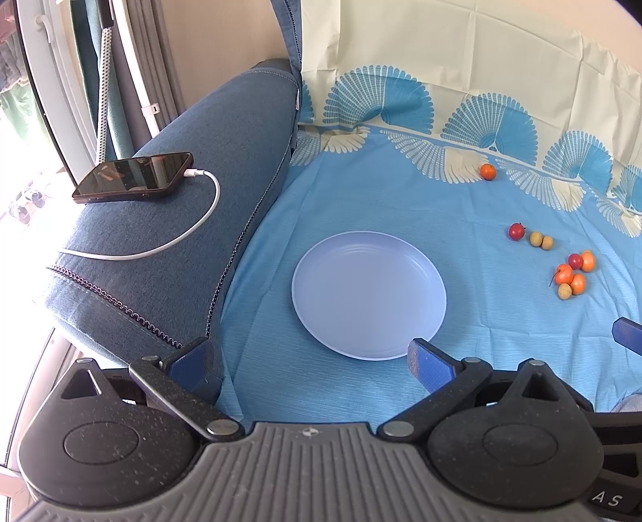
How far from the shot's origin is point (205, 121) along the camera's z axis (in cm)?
38.6

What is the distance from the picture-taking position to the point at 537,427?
0.049 meters

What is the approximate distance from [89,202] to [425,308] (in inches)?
16.65

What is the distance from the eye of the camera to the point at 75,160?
0.694 m

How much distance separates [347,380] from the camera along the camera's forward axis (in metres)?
0.306

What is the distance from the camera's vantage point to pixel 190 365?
0.355 feet

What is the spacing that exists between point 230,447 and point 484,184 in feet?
2.085

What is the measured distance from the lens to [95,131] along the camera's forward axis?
634 mm

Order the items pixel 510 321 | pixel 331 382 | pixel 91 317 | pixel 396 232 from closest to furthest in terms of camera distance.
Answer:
pixel 91 317
pixel 331 382
pixel 510 321
pixel 396 232

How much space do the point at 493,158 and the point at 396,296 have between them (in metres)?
0.484

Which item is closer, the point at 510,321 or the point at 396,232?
the point at 510,321

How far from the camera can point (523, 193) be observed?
0.508 m

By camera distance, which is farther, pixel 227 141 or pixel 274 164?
pixel 274 164

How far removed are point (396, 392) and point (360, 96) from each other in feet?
1.859

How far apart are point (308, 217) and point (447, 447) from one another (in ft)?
1.434

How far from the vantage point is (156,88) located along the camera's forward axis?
683mm

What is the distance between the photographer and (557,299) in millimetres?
352

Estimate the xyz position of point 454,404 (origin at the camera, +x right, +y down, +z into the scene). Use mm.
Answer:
(38, 36, 68)

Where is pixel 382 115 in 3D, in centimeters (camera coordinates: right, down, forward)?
(15.2, -33.6, 58.4)

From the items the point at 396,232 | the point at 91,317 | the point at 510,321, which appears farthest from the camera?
the point at 396,232

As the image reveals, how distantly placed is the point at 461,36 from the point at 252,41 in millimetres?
569

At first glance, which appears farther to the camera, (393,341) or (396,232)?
(396,232)

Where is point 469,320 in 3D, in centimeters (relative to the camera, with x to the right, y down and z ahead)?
(20.3, 6.7, 34.6)
